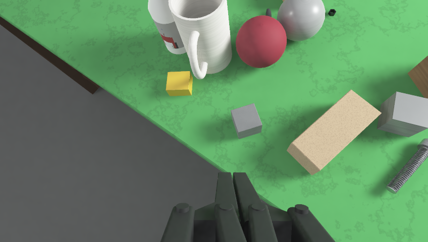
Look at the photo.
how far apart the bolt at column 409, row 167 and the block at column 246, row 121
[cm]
19.7

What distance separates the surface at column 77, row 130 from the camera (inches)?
45.0

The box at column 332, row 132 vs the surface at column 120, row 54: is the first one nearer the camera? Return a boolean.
True

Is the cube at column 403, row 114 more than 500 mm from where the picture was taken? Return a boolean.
False

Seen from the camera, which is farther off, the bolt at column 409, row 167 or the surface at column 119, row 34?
surface at column 119, row 34

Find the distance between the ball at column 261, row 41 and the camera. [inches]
12.4

